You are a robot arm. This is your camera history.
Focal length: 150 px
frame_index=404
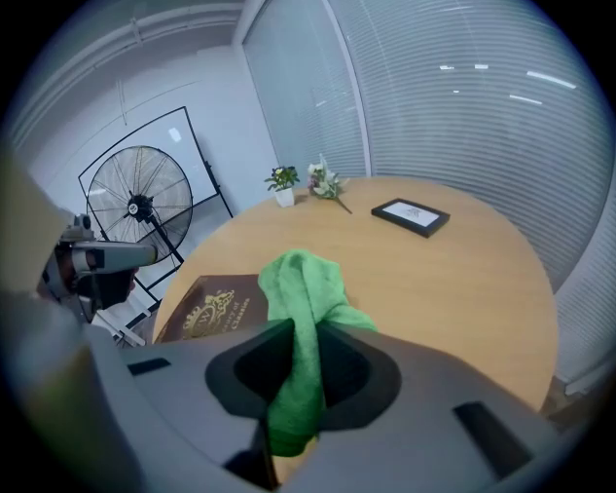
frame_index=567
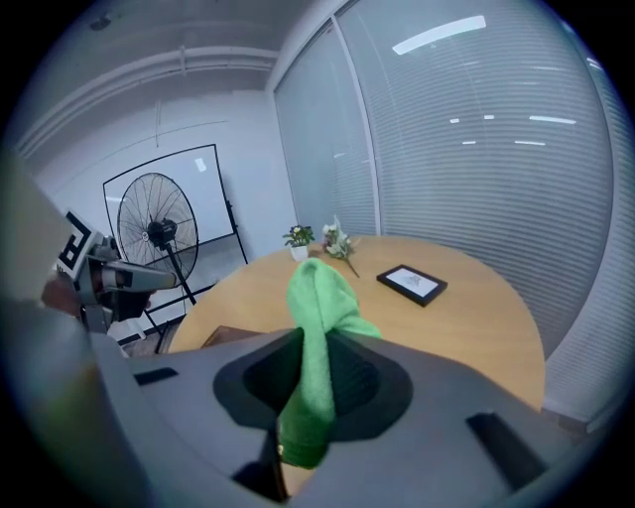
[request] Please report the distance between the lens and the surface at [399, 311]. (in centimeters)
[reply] 28.4 cm
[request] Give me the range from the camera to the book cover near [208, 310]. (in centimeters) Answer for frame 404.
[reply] 15.8 cm
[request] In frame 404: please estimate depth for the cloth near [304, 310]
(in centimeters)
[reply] 10.6 cm
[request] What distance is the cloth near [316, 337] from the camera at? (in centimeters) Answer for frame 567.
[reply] 10.1 cm
